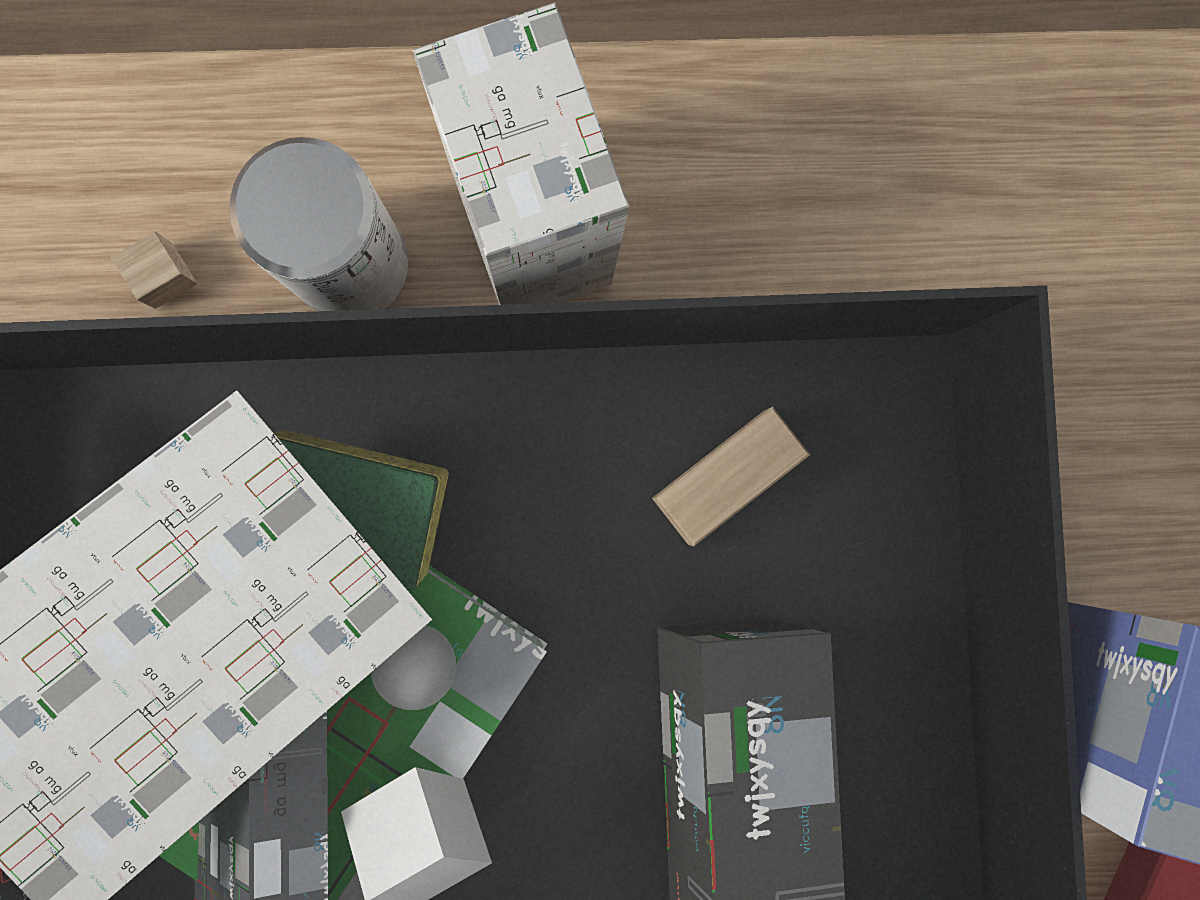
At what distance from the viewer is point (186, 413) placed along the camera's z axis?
60.9 centimetres

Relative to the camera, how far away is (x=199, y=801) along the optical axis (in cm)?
48.8

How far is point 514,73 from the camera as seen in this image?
46.3 cm

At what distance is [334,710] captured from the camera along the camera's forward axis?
0.570 metres

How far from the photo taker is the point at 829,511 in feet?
2.033

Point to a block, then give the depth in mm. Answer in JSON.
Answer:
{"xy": [731, 476], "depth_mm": 589}

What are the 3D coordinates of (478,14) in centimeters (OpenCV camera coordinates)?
(-15.7, -56.2, 140.7)

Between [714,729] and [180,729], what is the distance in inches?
9.71

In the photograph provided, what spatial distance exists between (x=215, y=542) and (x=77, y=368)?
0.184 meters

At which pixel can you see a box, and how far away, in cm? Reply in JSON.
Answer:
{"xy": [1138, 726], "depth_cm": 47.5}

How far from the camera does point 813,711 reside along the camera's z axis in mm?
541

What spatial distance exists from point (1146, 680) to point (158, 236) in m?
0.538

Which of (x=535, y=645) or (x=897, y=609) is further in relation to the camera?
(x=897, y=609)

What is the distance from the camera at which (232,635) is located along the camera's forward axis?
1.627 ft

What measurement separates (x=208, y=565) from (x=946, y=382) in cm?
40.9

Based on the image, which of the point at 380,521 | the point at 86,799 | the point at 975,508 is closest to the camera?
the point at 86,799

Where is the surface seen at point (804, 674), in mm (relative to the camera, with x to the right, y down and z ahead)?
(101, 111, 541)

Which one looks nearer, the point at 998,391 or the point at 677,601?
the point at 998,391

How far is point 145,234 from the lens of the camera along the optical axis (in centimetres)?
61.7
